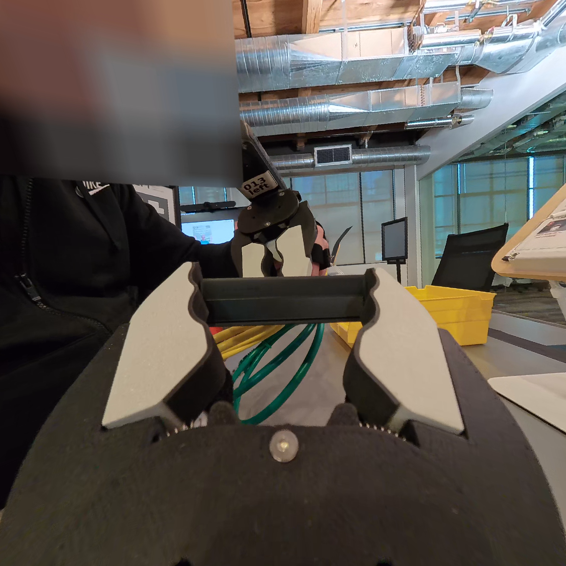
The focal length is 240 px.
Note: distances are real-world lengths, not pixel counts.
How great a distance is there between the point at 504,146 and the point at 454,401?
6055 millimetres

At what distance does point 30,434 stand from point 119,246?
0.743ft

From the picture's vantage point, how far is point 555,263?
263 mm

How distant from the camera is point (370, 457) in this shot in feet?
0.156

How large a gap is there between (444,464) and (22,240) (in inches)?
13.54

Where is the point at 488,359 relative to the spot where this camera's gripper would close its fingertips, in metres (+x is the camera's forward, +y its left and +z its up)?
(0.270, -0.356, -0.143)

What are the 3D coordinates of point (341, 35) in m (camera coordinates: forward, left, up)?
(2.279, -0.559, 2.372)

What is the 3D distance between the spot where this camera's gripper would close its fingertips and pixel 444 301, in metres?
0.442

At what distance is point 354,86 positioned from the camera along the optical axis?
129.19 inches

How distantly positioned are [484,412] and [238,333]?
0.393 feet

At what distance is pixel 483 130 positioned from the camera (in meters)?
3.208

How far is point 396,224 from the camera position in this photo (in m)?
1.826

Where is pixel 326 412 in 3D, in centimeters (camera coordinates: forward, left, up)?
(29.8, -5.5, -16.3)

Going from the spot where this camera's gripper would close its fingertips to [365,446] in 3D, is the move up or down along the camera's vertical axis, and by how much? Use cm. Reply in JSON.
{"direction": "down", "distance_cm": 4.4}

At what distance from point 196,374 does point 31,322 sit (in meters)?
0.258

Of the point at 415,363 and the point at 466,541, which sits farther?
the point at 415,363

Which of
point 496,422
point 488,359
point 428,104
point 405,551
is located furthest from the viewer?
point 428,104

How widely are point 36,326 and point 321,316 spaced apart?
0.270 m

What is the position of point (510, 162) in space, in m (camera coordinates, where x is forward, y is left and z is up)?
(4.835, -4.637, 2.446)

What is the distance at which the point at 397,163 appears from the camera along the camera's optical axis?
445.4 cm

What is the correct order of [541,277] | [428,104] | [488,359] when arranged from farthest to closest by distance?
[428,104]
[488,359]
[541,277]

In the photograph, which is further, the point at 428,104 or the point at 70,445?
the point at 428,104

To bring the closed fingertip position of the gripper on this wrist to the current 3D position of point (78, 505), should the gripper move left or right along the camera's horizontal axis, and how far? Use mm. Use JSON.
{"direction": "left", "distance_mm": 38}

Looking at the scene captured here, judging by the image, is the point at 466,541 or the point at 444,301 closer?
the point at 466,541

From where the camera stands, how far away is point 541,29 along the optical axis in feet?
7.035

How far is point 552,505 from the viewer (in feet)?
0.149

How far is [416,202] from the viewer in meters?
4.760
